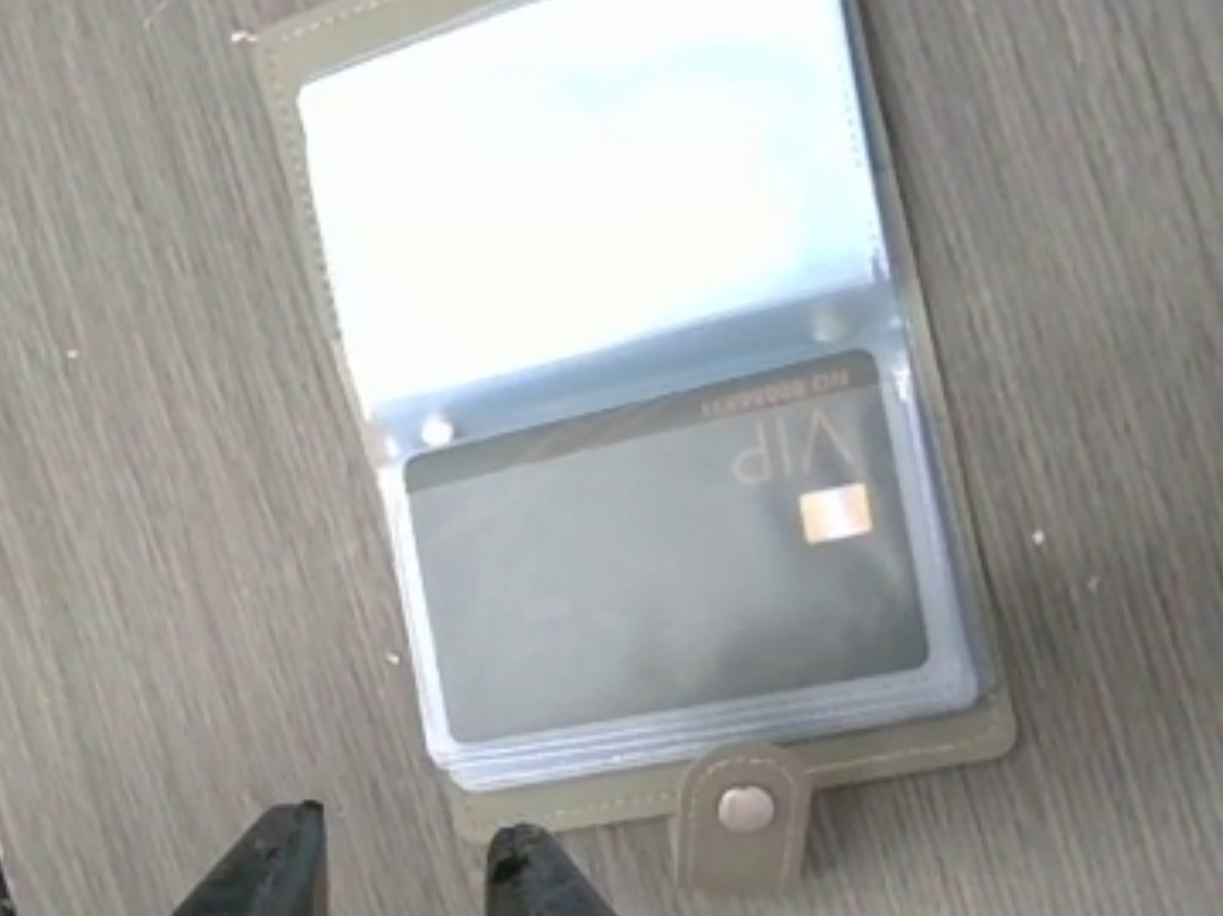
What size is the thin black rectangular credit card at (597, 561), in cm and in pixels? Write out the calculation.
Physical size ≈ 8.5 cm
Edge pixels: (425, 592), (904, 506)
Apparent size = √((904 − 425)² + (592 − 506)²) = 487 px
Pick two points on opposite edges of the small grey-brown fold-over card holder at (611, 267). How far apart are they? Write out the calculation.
Physical size ≈ 10.2 cm
Edge pixels: (365, 458), (925, 321)
Apparent size = √((925 − 365)² + (458 − 321)²) = 577 px
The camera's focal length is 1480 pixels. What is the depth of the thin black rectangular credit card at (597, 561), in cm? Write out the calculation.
Distance from the camera = focal length × physical size ÷ apparent size = 1480 × 8.5 ÷ 487 = 25.8 cm
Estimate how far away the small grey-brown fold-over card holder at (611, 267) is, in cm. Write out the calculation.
Distance from the camera = focal length × physical size ÷ apparent size = 1480 × 10.2 ÷ 577 = 26.2 cm
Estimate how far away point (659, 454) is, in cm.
25.4
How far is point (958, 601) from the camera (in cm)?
24.4
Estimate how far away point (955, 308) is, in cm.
24.6
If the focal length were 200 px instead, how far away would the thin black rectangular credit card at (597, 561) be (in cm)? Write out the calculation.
Distance from the camera = focal length × physical size ÷ apparent size = 200 × 8.5 ÷ 487 = 3.5 cm
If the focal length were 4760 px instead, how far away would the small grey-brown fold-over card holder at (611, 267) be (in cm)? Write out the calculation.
Distance from the camera = focal length × physical size ÷ apparent size = 4760 × 10.2 ÷ 577 = 84.1 cm
